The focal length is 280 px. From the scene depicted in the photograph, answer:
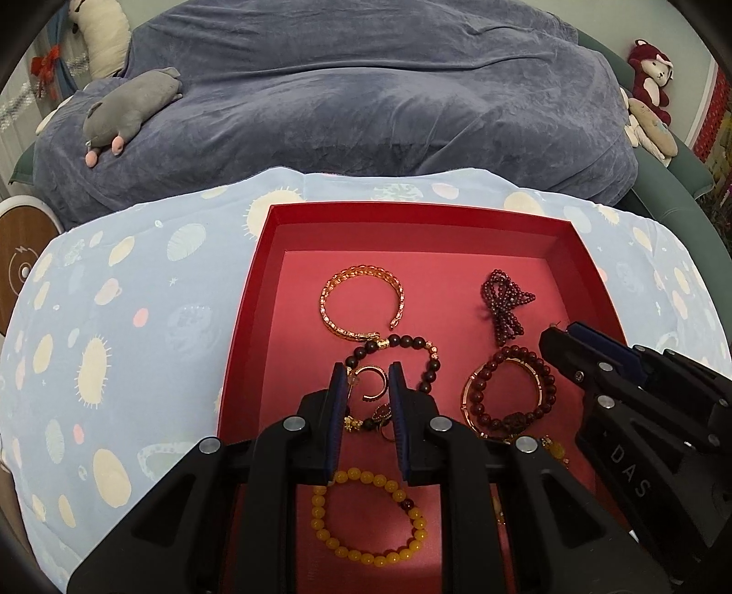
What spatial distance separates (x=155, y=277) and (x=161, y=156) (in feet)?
1.961

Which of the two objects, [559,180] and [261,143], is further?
[559,180]

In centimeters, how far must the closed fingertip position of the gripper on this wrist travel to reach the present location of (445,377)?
6.5

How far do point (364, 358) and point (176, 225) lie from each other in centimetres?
24.1

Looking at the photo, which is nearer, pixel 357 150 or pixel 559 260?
pixel 559 260

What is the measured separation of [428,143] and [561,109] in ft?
1.876

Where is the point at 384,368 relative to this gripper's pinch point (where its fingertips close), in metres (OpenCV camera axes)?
(0.011, 0.010, 0.041)

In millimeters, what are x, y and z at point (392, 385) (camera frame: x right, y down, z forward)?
(10, 35, 107)

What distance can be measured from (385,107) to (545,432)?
2.255 feet

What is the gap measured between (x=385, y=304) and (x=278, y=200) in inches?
5.95

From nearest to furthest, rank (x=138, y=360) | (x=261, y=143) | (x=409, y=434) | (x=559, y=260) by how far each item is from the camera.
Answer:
(x=409, y=434) < (x=138, y=360) < (x=559, y=260) < (x=261, y=143)

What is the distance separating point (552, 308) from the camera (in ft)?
0.643

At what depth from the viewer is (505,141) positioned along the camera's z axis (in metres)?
0.608

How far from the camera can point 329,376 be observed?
0.167m

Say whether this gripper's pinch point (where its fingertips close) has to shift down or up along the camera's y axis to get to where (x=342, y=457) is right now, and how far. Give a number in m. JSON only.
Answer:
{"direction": "down", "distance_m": 0.056}

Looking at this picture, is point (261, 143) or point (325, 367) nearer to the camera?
point (325, 367)

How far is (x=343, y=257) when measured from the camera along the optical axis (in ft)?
0.708

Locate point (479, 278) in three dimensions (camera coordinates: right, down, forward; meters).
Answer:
(0.089, -0.015, 0.210)

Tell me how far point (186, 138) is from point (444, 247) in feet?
2.343

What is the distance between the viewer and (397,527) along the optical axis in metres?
0.117

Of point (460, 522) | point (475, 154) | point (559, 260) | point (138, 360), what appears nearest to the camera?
point (460, 522)

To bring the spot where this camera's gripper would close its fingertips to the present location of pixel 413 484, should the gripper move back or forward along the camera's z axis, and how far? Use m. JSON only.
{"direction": "back", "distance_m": 0.064}

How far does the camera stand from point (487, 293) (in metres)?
0.197

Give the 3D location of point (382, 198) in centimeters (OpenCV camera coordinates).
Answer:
(1.5, -9.5, 26.0)

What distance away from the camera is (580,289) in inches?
6.95

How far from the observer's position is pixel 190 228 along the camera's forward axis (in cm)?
23.9

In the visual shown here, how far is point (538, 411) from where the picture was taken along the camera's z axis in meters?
0.147
